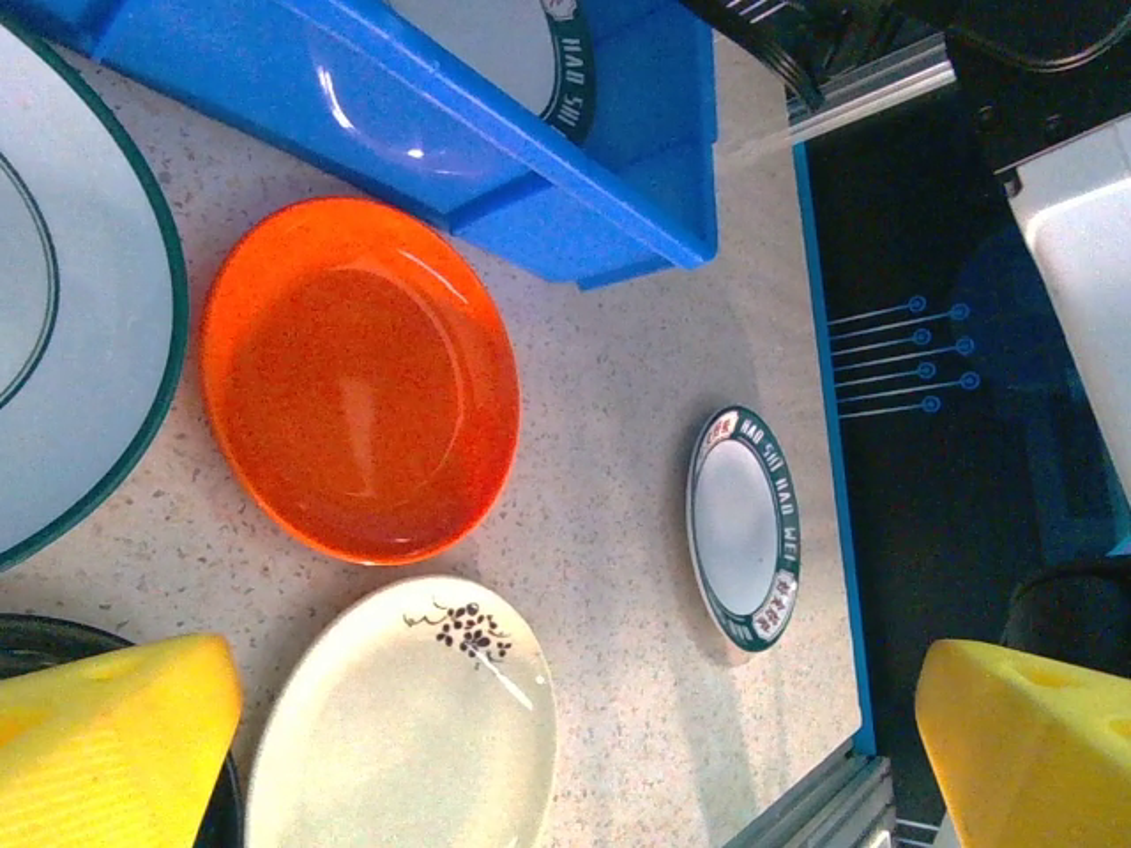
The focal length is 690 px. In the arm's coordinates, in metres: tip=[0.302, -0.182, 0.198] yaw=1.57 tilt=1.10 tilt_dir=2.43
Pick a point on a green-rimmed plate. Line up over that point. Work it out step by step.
Green-rimmed plate: pixel (92, 265)
Spot straight below the gripper: (95, 636)
Error right in the picture ≈ -0.023 m
Error up in the picture ≈ 0.112 m
Picture right, in the arm's axes = (cos(yaw), sin(yaw)) = (cos(1.57), sin(1.57)) = (0.001, 1.000)
Picture up, in the arm's axes = (-sin(yaw), cos(yaw)) = (-1.000, 0.001)
Move = error right × picture right + error up × picture up = -0.023 × (0.001, 1.000) + 0.112 × (-1.000, 0.001) = (-0.112, -0.023) m
Target = tip + move = (0.302, -0.182) + (-0.112, -0.023) = (0.190, -0.205) m
Length of the move = √((-0.112)² + (-0.023)²) = 0.114 m
Lined up before moving (within 0.02 m)? 0.114 ≥ 0.02, so no
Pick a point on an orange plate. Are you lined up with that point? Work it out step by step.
Orange plate: pixel (359, 361)
Spot straight below the gripper: (95, 636)
Error right in the picture ≈ 0.078 m
Error up in the picture ≈ 0.111 m
Picture right, in the arm's axes = (cos(yaw), sin(yaw)) = (cos(1.57), sin(1.57)) = (0.001, 1.000)
Picture up, in the arm's axes = (-sin(yaw), cos(yaw)) = (-1.000, 0.001)
Move = error right × picture right + error up × picture up = 0.078 × (0.001, 1.000) + 0.111 × (-1.000, 0.001) = (-0.111, 0.078) m
Target = tip + move = (0.302, -0.182) + (-0.111, 0.078) = (0.191, -0.104) m
Length of the move = √((-0.111)² + 0.078²) = 0.136 m
Lined up (within 0.02 m)? 0.136 ≥ 0.02, so no
